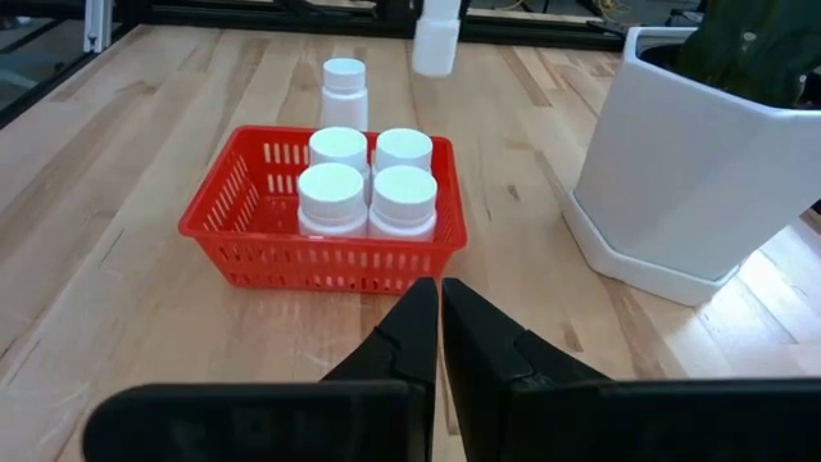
Question: Does a tool sliding straight from the pill bottle at <331, 212> to the green cactus at <751, 53> move toward the image's left edge?
Answer: no

Question: Which horizontal direction in the image must a gripper holding the pill bottle at <331, 212> go to deliver it to the green cactus at <751, 53>, left or right?
Answer: right

